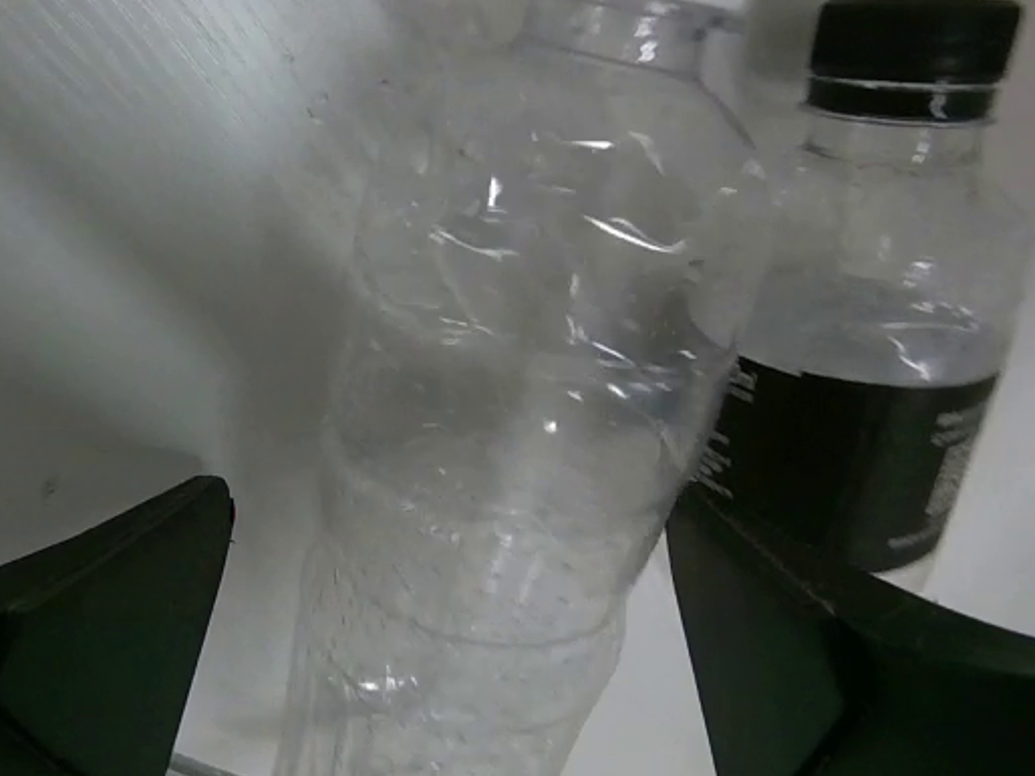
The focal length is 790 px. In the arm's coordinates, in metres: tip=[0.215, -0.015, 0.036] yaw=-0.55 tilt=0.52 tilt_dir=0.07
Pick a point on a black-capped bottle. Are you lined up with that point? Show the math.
Black-capped bottle: at (878, 379)
Going straight down, the gripper lands at: (438, 488)
Offset right in the picture ≈ 0.071 m
Offset up in the picture ≈ 0.024 m
Picture right, in the arm's axes = (cos(yaw), sin(yaw)) = (cos(-0.55), sin(-0.55)) = (0.853, -0.523)
Picture up, in the arm's axes = (-sin(yaw), cos(yaw)) = (0.523, 0.853)
Move = offset right × picture right + offset up × picture up = 0.071 × (0.853, -0.523) + 0.024 × (0.523, 0.853) = (0.073, -0.017) m
New position = tip + move = (0.215, -0.015) + (0.073, -0.017) = (0.288, -0.032) m
Distance to move = √(0.073² + (-0.017)²) = 0.075 m
Lined up (within 0.02 m)? 0.075 ≥ 0.02, so no
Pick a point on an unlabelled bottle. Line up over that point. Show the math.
Unlabelled bottle: at (508, 460)
Going straight down, the gripper lands at: (438, 488)
Offset right in the picture ≈ 0.013 m
Offset up in the picture ≈ 0.006 m
Picture right, in the arm's axes = (cos(yaw), sin(yaw)) = (cos(-0.55), sin(-0.55)) = (0.853, -0.523)
Picture up, in the arm's axes = (-sin(yaw), cos(yaw)) = (0.523, 0.853)
Move = offset right × picture right + offset up × picture up = 0.013 × (0.853, -0.523) + 0.006 × (0.523, 0.853) = (0.014, -0.002) m
New position = tip + move = (0.215, -0.015) + (0.014, -0.002) = (0.229, -0.017) m
Distance to move = √(0.014² + (-0.002)²) = 0.014 m
Lined up before the move (within 0.02 m)? 0.014 < 0.02, so yes
